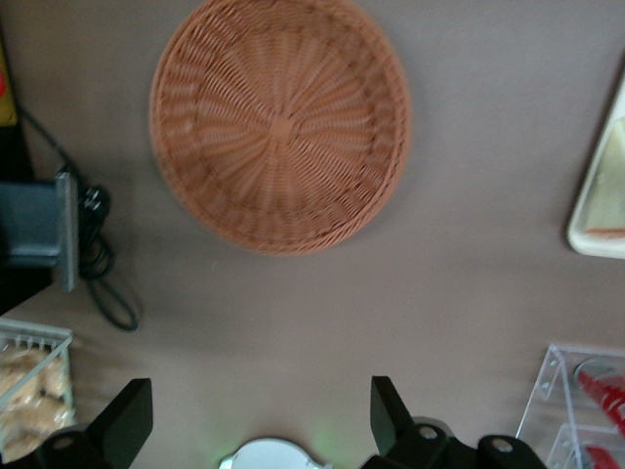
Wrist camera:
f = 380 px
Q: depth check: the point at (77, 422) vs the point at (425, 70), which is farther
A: point at (77, 422)
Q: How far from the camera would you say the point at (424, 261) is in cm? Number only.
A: 52.0
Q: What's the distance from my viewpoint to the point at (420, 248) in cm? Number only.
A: 51.5
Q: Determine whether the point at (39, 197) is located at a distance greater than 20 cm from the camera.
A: yes
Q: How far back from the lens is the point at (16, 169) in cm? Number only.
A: 49.5
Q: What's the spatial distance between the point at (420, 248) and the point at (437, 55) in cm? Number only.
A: 23.9
